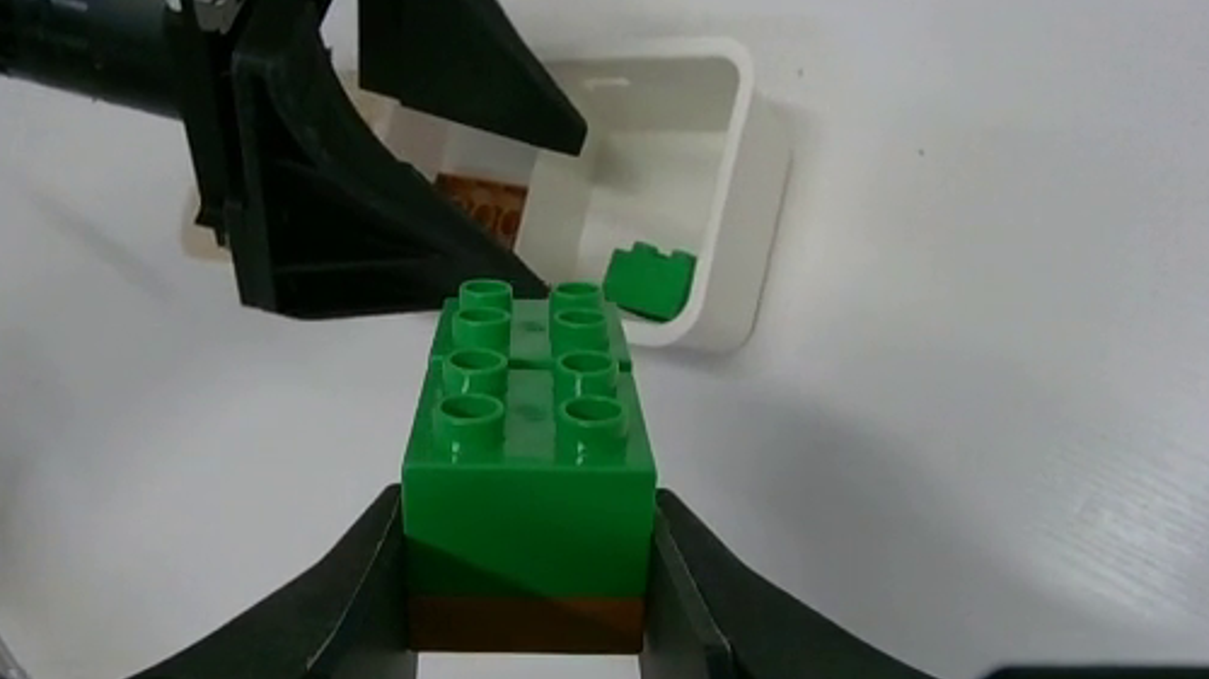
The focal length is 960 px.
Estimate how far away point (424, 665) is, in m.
0.391
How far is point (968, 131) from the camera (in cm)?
30.4
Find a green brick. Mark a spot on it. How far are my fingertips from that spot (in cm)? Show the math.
Where the fingertips would meet: pixel (529, 510), depth ≈ 14.9 cm
Green brick: pixel (525, 474), depth ≈ 11.5 cm
Ahead = object depth - fingertip depth = 11.5 - 14.9 = -3.4 cm
Right of the fingertips ≈ 0.0 cm
Down from the fingertips ≈ -0.9 cm
Straight-line distance = √(ahead² + right² + down²) = √((-3.4)² + 0.0² + (-0.9)²) = 3.5 cm
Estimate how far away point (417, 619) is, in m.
0.125
